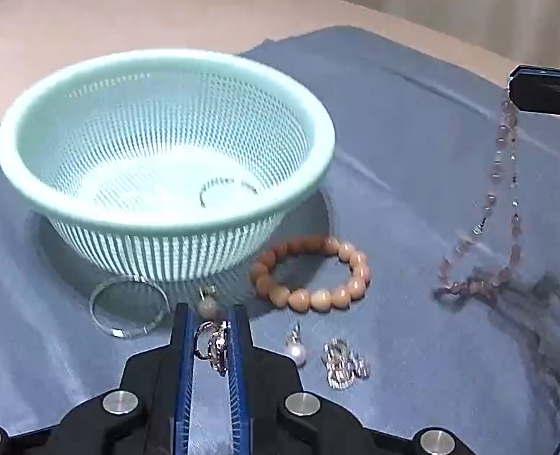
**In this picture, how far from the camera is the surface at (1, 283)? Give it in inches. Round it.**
9

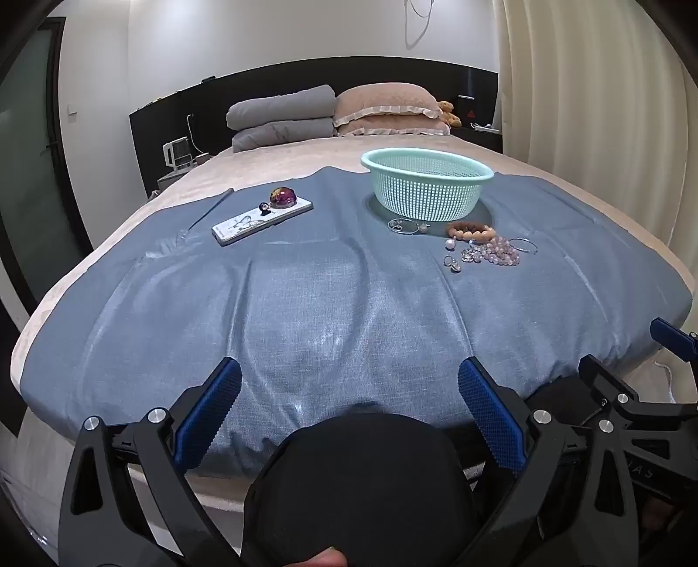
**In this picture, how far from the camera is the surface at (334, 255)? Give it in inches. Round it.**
12

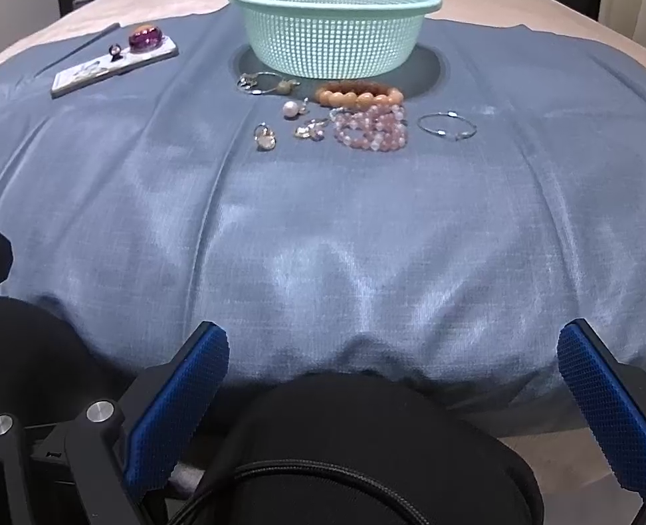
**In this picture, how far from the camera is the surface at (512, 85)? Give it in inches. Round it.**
13

